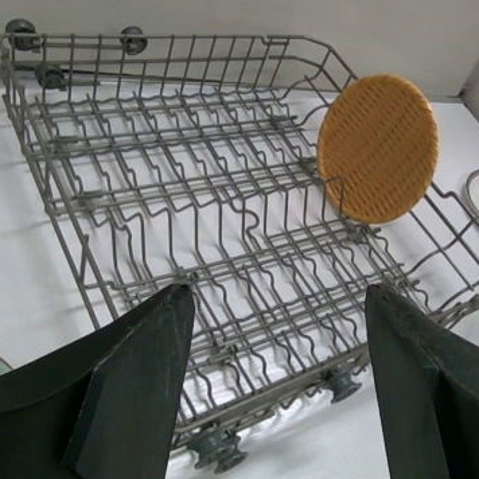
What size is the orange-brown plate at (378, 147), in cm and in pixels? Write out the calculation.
Physical size ≈ 17.8 cm
Edge pixels: (377, 74), (377, 225)
Size in pixels = 225 − 74 = 151 px
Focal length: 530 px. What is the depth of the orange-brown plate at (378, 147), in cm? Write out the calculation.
Depth = focal length × physical size / size in pixels = 530 × 17.8 / 151 = 62.5 cm
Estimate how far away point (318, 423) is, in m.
0.488
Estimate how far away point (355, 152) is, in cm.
65.3
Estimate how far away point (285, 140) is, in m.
0.727
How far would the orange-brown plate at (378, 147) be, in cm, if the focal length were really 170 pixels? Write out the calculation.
Depth = focal length × physical size / size in pixels = 170 × 17.8 / 151 = 20.0 cm
